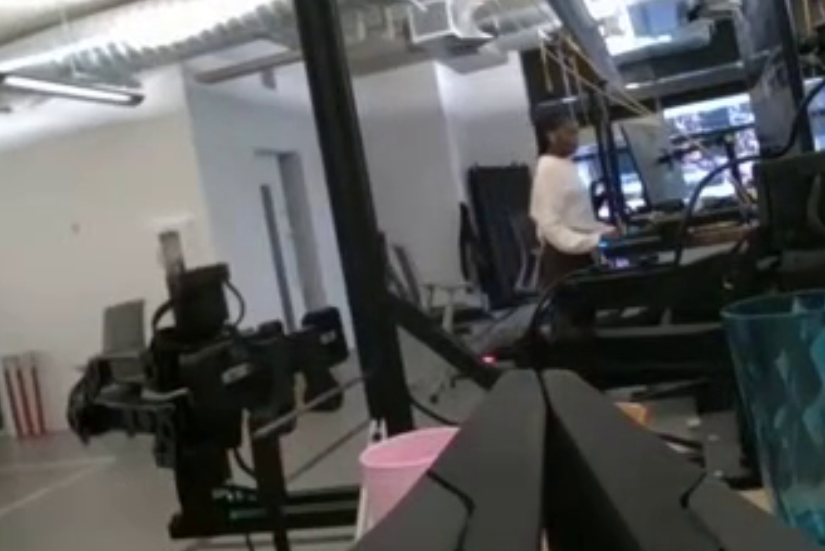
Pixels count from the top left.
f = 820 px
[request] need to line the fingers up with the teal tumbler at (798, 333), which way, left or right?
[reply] Should be right.
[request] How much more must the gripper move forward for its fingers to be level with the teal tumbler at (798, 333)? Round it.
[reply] Approximately 35 cm.
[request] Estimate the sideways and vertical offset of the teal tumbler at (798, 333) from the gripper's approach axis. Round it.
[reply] Shift 19 cm to the right and 16 cm down.
